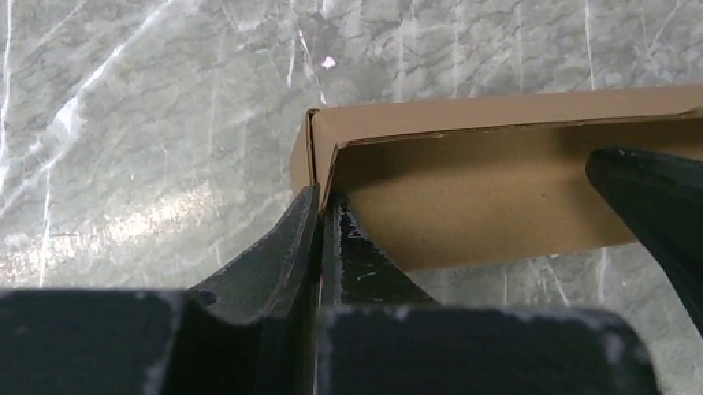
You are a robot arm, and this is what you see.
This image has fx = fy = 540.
forward gap from the gripper tips along the tool axis to the paper box at (514,197) (cm) = 1.2
the paper box at (514,197) L-R distance from jaws (cm) = 5.8 right
